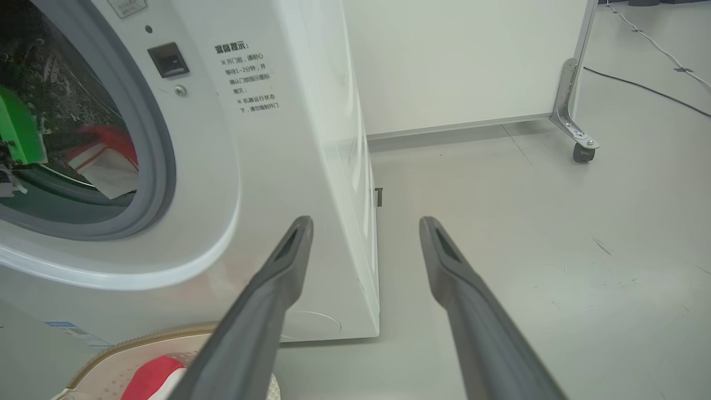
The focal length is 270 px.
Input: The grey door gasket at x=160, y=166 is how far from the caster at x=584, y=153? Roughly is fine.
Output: Roughly 90 cm.
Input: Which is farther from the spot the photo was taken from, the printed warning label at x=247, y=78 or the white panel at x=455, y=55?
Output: The white panel.
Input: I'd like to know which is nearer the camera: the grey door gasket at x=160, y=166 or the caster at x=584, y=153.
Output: The grey door gasket.
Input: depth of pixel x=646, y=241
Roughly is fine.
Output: Roughly 50 cm.
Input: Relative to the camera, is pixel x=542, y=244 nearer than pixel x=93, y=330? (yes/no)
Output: No.
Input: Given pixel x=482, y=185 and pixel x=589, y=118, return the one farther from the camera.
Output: Pixel x=589, y=118.
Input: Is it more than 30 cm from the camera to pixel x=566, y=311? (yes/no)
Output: Yes.
